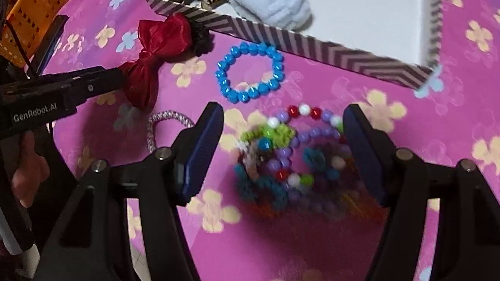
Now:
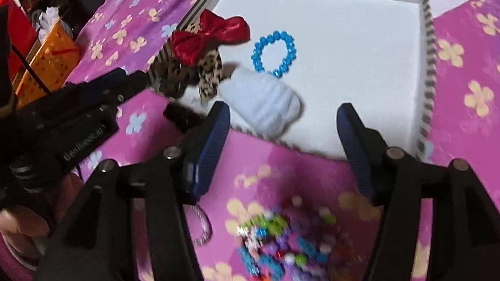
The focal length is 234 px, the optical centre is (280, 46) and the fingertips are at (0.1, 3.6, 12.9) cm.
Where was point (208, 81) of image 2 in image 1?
out of view
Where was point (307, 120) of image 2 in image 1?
[314, 30]
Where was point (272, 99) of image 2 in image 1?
out of view
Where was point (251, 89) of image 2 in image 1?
out of view
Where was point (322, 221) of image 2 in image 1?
[334, 129]
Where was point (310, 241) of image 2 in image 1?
[320, 152]
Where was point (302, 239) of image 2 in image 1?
[311, 151]
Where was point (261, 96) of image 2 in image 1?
out of view
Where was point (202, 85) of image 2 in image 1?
out of view
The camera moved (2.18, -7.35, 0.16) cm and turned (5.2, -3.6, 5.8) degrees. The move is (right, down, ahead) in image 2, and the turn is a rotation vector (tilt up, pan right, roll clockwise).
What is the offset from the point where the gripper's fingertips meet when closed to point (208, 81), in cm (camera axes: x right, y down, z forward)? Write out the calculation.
In image 1: out of view, so can't triangulate
Depth by eye ≈ 26.8 cm
Right of the camera ≈ -8.6 cm
Down from the camera ≈ 4.2 cm
Offset = (right, down, depth) - fingertips = (-8.6, 4.2, 26.8) - (0.1, 3.6, 12.9) = (-8.7, 0.6, 13.9) cm
Between the fingers? no
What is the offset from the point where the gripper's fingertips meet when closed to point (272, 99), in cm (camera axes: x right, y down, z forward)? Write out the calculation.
In image 1: out of view, so can't triangulate
Depth by eye ≈ 20.2 cm
Right of the camera = (x - centre x) × depth / focal length = (272 - 280) × 20.2 / 234 = -0.7 cm
Down from the camera = (y - centre y) × depth / focal length = (99 - 46) × 20.2 / 234 = 4.6 cm
Offset = (right, down, depth) - fingertips = (-0.7, 4.6, 20.2) - (0.1, 3.6, 12.9) = (-0.8, 1.0, 7.3) cm
Between the fingers? no
